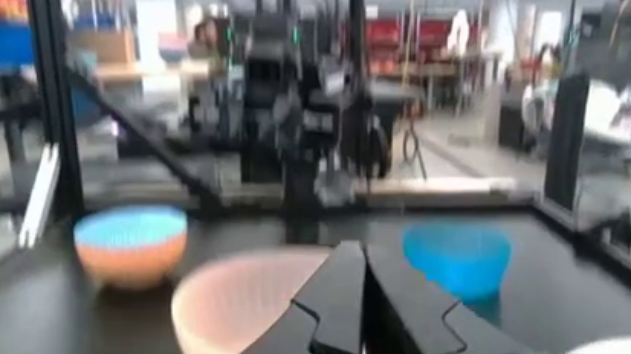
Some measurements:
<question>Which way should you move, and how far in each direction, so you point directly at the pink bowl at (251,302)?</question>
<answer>left by 5.8 cm / down by 20.0 cm</answer>
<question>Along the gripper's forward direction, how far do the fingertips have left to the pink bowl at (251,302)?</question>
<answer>around 27.6 cm</answer>
